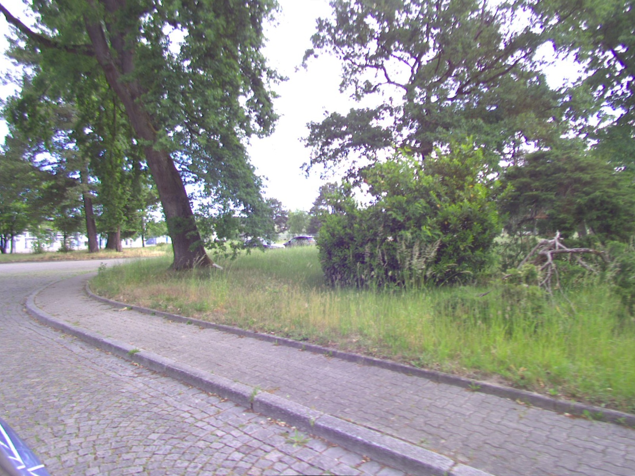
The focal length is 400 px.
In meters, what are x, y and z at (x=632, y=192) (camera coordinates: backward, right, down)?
(-9.15, 7.29, -1.03)

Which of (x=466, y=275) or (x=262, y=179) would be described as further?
(x=262, y=179)

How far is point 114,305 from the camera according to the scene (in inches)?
346

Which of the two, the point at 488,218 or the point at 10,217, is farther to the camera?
the point at 10,217

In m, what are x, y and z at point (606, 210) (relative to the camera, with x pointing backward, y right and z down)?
(-8.87, 6.48, -0.61)

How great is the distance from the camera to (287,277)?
13015mm

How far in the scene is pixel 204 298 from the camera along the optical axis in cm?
847

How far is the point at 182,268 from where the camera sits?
1453 centimetres

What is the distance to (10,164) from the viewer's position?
30.1 metres

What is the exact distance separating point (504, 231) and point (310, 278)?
5689mm

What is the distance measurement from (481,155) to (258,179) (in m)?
8.59

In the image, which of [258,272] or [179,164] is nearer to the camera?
[179,164]

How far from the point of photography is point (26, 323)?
25.2 feet

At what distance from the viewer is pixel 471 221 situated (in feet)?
32.7

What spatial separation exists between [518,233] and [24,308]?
12346 mm

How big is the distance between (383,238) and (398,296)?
2.16 meters

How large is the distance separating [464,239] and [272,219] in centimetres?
709

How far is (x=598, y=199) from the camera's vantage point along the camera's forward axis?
9032 mm

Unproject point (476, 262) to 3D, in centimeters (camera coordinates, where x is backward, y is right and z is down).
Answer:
(-924, 372, 55)

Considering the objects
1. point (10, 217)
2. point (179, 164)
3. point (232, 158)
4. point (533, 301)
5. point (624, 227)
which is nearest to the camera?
point (533, 301)

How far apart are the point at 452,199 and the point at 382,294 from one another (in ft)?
10.2

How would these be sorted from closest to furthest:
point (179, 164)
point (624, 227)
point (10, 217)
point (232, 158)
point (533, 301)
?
1. point (533, 301)
2. point (624, 227)
3. point (179, 164)
4. point (232, 158)
5. point (10, 217)

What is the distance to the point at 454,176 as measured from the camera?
393 inches
